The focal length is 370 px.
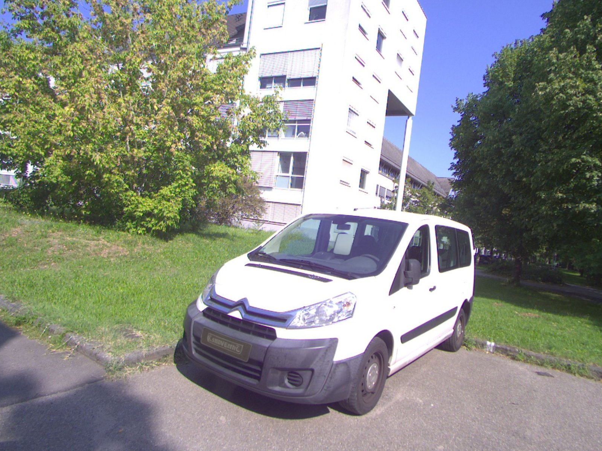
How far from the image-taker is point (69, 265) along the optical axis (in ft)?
23.8

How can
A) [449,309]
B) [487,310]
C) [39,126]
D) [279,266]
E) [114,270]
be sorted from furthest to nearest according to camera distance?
1. [39,126]
2. [487,310]
3. [114,270]
4. [449,309]
5. [279,266]

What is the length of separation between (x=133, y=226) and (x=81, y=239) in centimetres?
176

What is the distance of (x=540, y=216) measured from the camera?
12214 mm

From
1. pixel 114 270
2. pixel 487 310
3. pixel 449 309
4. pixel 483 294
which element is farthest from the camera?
pixel 483 294

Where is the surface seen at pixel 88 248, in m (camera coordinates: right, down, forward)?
(-4.65, 0.50, 8.39)

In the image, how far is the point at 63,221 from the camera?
10919mm

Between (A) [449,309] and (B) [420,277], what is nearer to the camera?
(B) [420,277]

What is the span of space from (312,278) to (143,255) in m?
6.35

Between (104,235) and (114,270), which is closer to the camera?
(114,270)

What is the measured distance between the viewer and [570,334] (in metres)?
7.06

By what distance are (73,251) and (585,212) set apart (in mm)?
12391

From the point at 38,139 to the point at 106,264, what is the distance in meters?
5.01

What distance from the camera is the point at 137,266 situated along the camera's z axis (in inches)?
300

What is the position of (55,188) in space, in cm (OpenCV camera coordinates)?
(-746, -107, 1169)

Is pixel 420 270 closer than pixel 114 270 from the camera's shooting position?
Yes

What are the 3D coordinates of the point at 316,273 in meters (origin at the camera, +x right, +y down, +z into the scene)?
(0.14, 0.42, 3.35)

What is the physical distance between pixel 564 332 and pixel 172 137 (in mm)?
9918

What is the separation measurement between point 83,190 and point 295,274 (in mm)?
9906

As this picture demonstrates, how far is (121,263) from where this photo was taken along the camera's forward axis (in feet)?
25.4

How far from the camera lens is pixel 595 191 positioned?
9130mm

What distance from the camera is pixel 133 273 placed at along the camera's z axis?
7181 millimetres

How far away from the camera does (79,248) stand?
833 cm
